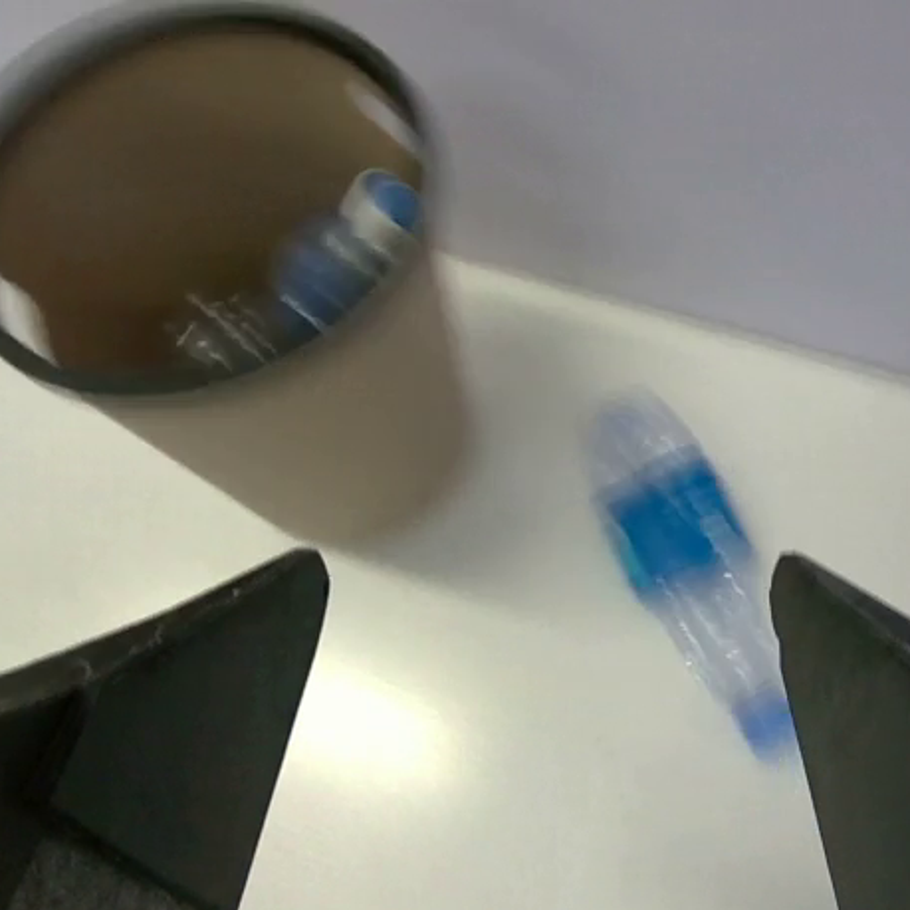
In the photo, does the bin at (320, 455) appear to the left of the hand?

yes

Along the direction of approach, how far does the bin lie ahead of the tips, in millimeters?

174 mm in the pointing direction.

